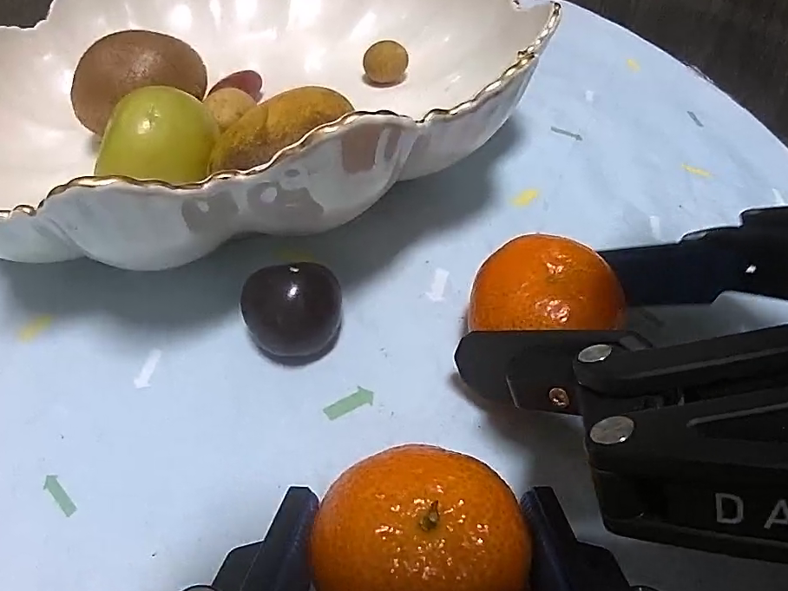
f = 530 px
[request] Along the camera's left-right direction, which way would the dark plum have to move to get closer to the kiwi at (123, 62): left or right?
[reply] left
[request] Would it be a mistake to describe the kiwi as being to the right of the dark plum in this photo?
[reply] yes
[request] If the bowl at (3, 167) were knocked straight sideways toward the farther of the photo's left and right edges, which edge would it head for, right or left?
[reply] right
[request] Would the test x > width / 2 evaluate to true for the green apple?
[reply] no
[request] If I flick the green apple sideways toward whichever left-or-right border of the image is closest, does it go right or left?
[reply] left
